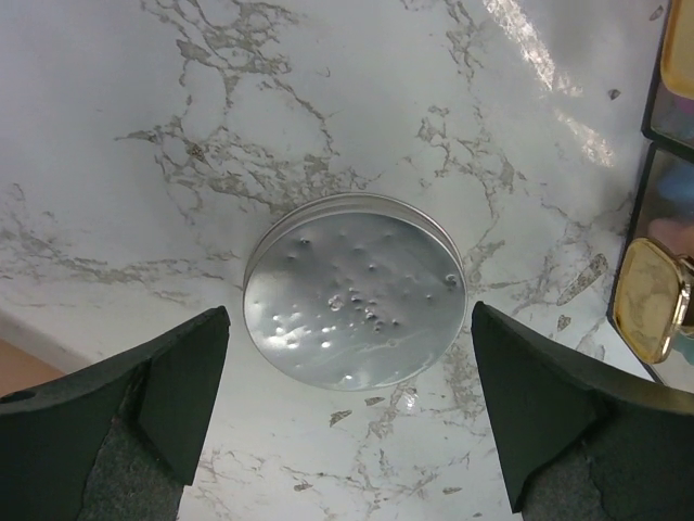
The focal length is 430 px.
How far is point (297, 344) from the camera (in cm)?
14.9
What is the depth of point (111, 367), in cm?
9.1
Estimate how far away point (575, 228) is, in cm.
15.8
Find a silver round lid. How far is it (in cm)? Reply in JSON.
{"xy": [355, 288], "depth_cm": 13.8}
